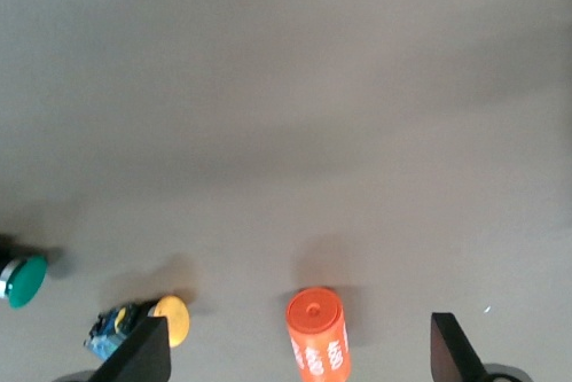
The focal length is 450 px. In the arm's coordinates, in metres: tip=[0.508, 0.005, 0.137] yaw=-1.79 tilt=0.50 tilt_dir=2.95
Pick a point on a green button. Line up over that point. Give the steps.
Green button: pixel (24, 282)
Going straight down, the gripper lands at: (309, 127)
Offset right in the picture ≈ -0.213 m
Offset up in the picture ≈ -0.109 m
Picture right, in the arm's axes = (cos(yaw), sin(yaw)) = (cos(-1.79), sin(-1.79)) = (-0.217, -0.976)
Picture up, in the arm's axes = (-sin(yaw), cos(yaw)) = (0.976, -0.217)
Move = offset right * picture right + offset up * picture up = -0.213 * (-0.217, -0.976) + (-0.109) * (0.976, -0.217) = (-0.060, 0.232) m
Target = tip + move = (0.508, 0.005) + (-0.060, 0.232) = (0.448, 0.237) m
Distance to move = sqrt((-0.060)^2 + 0.232^2) = 0.240 m
Lined up to begin with (within 0.02 m)? 0.240 >= 0.02, so no
